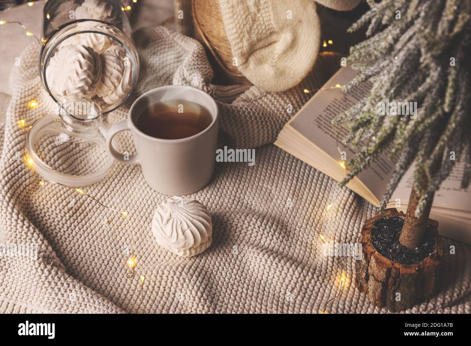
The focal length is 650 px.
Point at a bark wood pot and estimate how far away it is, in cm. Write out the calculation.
Pixel: (395, 272)
Edge pixels: (362, 254), (437, 289)
Apparent size = √((437 − 362)² + (289 − 254)²) = 83 px
Physical size ≈ 7.0 cm
Depth = focal length × physical size ÷ apparent size = 650 × 7.0 ÷ 83 = 54.8 cm
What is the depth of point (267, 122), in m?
0.680
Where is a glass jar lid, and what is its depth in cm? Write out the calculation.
Pixel: (70, 144)
Edge pixels: (67, 185), (75, 99)
Apparent size = √((75 − 67)² + (185 − 99)²) = 86 px
Physical size ≈ 8.6 cm
Depth = focal length × physical size ÷ apparent size = 650 × 8.6 ÷ 86 = 65.0 cm
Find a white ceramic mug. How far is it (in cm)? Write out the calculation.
Pixel: (171, 153)
Edge pixels: (148, 92), (191, 192)
Apparent size = √((191 − 148)² + (192 − 92)²) = 109 px
Physical size ≈ 10.5 cm
Depth = focal length × physical size ÷ apparent size = 650 × 10.5 ÷ 109 = 62.6 cm
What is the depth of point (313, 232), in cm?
62.5
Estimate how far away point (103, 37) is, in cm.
65.9
